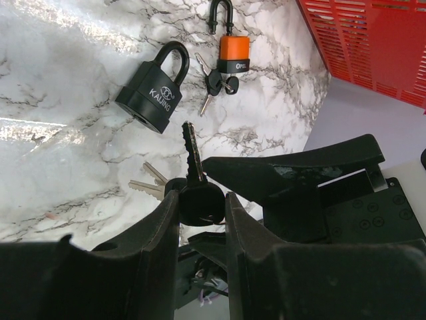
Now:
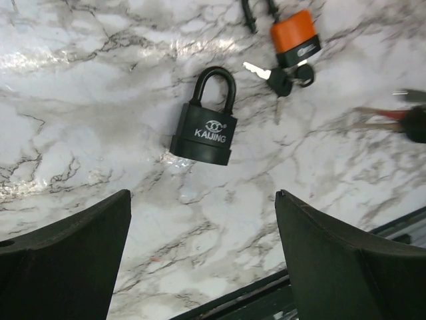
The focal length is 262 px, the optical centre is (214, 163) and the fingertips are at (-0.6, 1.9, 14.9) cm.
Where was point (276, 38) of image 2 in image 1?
[224, 46]
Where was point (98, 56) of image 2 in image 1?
out of view
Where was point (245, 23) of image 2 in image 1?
[208, 22]
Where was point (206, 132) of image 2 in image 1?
[159, 95]
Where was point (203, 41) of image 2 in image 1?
[175, 16]
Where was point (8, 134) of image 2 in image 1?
out of view
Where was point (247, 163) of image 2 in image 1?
[168, 141]
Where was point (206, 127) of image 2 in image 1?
[161, 90]
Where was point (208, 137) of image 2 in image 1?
[158, 100]
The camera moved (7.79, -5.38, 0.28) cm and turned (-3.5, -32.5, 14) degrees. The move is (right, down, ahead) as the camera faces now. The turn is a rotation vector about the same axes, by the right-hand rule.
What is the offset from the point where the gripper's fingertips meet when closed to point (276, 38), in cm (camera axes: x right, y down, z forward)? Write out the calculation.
Match in image 1: (224, 46)
Lens distortion: small
Corrected for the turn = (224, 46) rotated by (3.5, 32.5, -14) degrees = (355, -16)
Disparity in x = 355 - 276 = 79 px
Pixels from centre = 355 - 214 = 141 px
Depth = (focal length × move right - pixels from centre × move ahead) / disparity = (262 × 7.79 - 141 × 0.28) / 79 = (2040.98 - 39.48) / 79 = 2001.5 / 79 = 25.3 cm
Right of the camera = (x - centre x) × depth / focal length = (276 - 214) × 25.3 / 262 = 6.0 cm
Down from the camera = (y - centre y) × depth / focal length = (38 - 163) × 25.3 / 262 = -12.1 cm
From the fingertips = (right, down, depth) - fingertips = (6.0, -12.1, 25.3) - (-0.6, 1.9, 14.9) = (6.6, -14.0, 10.4) cm
Between the fingers? no
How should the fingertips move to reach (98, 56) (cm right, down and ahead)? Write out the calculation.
Match in image 1: out of view, so can't triangulate
Depth by eye ≈ 20.4 cm
Right of the camera ≈ -9.2 cm
Down from the camera ≈ -8.4 cm
From the fingertips = (right, down, depth) - fingertips = (-9.2, -8.4, 20.4) - (-0.6, 1.9, 14.9) = (-8.6, -10.3, 5.5) cm
Between the fingers? no
